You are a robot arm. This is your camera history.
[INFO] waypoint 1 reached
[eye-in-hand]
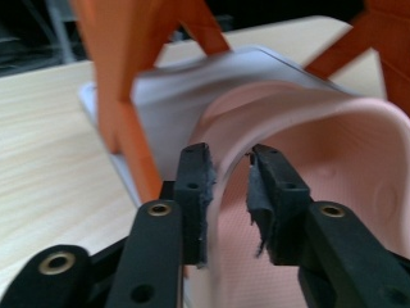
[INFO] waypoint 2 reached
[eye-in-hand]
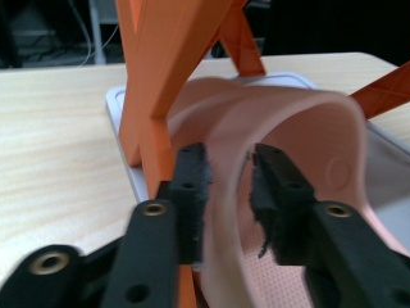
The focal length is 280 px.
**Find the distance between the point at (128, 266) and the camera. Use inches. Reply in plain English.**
The point at (128, 266) appears at a camera distance of 2.1 inches.

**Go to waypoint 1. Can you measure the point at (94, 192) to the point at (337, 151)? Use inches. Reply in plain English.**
distance from the point at (94, 192) to the point at (337, 151) is roughly 6.4 inches

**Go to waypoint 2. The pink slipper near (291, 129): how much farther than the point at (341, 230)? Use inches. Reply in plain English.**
From the viewpoint, the pink slipper near (291, 129) is farther than the point at (341, 230) by approximately 4.2 inches.

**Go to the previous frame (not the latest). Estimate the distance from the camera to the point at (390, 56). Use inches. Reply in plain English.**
The distance from the camera to the point at (390, 56) is 9.3 inches.

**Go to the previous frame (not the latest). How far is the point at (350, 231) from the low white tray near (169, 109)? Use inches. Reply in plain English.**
The distance of the point at (350, 231) from the low white tray near (169, 109) is about 8.4 inches.

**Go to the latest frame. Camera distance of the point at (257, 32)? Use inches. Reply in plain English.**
The point at (257, 32) has a depth from the camera of 61.1 inches.

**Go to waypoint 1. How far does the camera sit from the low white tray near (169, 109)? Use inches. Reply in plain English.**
The camera sees the low white tray near (169, 109) at a depth of 10.1 inches.

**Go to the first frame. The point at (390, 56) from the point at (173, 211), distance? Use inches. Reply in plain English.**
The real-world distance between the point at (390, 56) and the point at (173, 211) is approximately 10.0 inches.

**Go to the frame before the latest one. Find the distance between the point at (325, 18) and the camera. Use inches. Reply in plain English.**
The point at (325, 18) lies at roughly 20.1 inches from the camera.

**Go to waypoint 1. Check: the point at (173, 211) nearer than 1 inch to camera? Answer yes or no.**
no

